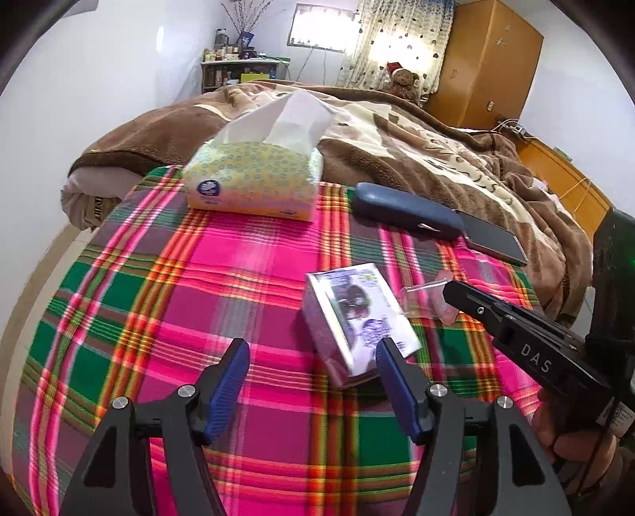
Q1. Need depth of the spot at pixel 297,81 from the camera. I need it in millimeters.
A1. 1760

Q2. Could you tell me how far apart the spot at pixel 353,251 and the spot at pixel 209,262 really are in millimeters?
A2. 130

Q3. I'd like the distance from the camera to the spot at pixel 299,284. I need it in millimeters.
A3. 193

Q4. What is the direct line distance between the spot at pixel 218,182 and the spot at pixel 465,344 in millimeters?
A4. 268

